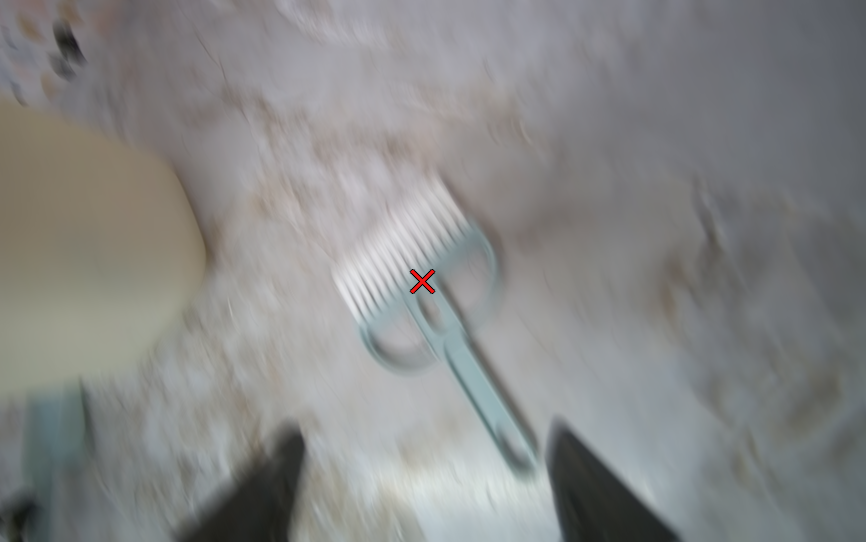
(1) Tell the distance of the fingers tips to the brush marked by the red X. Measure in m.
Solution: 0.112 m
